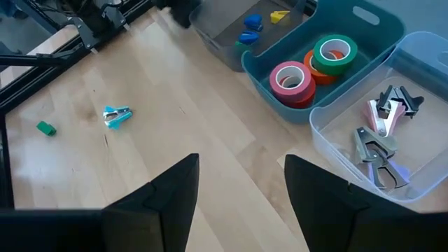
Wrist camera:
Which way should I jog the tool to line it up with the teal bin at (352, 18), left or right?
right

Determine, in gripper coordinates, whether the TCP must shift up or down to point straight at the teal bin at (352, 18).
up

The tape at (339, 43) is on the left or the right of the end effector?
right

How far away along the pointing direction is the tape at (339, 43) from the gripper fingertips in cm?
28.1

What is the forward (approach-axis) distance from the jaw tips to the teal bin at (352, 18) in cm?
30.5

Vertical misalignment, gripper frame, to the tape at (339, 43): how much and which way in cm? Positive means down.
-5.2

